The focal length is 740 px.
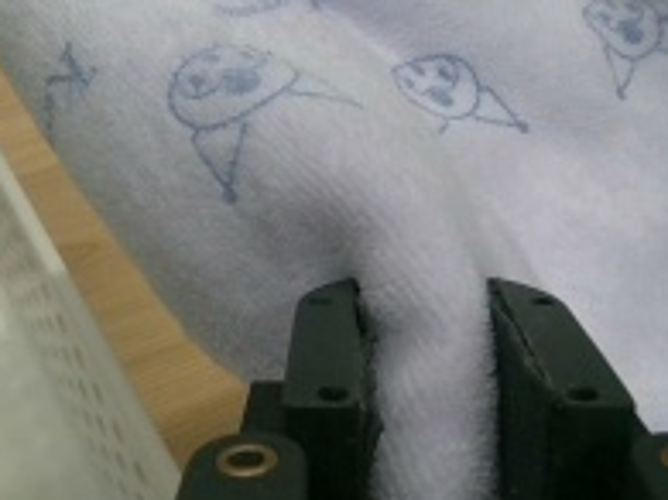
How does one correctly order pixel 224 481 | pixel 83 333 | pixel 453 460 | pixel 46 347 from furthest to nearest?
pixel 46 347, pixel 83 333, pixel 453 460, pixel 224 481

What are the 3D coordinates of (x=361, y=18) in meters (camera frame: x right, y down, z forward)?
(0.005, -0.045, 0.147)

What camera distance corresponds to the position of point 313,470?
0.075m

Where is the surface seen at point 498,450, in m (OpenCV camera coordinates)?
(0.021, 0.025, 0.091)

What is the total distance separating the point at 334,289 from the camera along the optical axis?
0.096m

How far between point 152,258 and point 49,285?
0.461ft

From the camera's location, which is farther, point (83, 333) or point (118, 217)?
point (83, 333)

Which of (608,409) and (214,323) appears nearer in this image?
(608,409)

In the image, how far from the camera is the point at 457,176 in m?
0.120

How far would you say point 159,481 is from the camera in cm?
18.4

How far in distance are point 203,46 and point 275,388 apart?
0.056m

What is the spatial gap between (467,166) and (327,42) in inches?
1.24

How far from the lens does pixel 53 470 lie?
26.4cm

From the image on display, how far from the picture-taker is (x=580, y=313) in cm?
11.6

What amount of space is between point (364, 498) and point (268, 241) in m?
0.036

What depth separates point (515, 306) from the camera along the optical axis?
0.306 ft

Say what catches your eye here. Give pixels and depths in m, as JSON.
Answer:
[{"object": "towel", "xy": [577, 183], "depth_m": 0.137}]

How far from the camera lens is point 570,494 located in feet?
0.246
